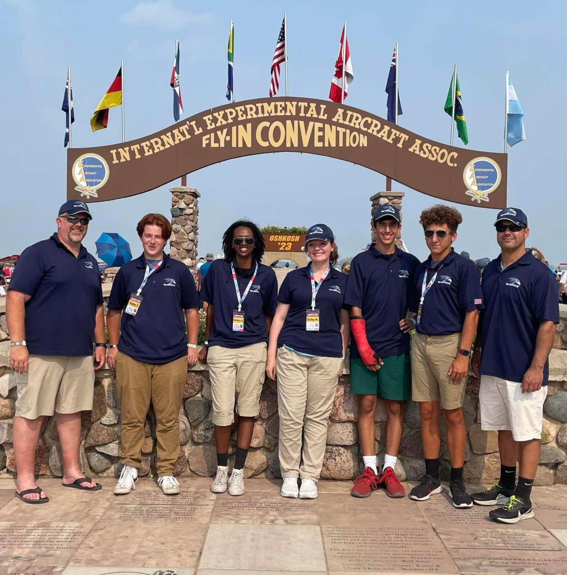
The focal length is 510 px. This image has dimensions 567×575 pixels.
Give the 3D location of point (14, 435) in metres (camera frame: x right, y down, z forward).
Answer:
(-1.94, 1.07, 3.70)

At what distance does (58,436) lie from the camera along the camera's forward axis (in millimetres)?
4105

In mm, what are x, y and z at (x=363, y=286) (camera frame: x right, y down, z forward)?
(589, -11, 3773)

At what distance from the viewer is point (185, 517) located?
334 centimetres

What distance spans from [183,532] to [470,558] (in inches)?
65.9

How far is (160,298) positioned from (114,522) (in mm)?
1503

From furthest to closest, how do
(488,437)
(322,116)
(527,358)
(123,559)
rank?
1. (322,116)
2. (488,437)
3. (527,358)
4. (123,559)

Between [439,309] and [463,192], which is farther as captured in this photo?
[463,192]

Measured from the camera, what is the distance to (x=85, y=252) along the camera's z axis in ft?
12.6

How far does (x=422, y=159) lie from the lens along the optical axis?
10.9m

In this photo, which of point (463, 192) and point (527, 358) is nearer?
point (527, 358)

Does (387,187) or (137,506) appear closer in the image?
(137,506)

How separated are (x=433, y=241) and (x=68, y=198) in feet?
29.9

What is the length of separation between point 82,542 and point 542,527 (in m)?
2.83

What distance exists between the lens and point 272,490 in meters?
3.88

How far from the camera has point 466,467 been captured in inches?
163

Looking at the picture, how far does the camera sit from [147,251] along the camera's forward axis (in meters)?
3.79

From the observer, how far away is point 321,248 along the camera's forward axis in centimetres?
377

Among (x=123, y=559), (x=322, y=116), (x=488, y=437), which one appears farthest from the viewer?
(x=322, y=116)

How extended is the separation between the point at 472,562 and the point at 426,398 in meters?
1.14

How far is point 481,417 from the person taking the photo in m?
3.67

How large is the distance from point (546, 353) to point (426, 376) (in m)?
0.80

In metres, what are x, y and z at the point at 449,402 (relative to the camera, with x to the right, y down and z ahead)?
(1.17, 0.82, 3.62)
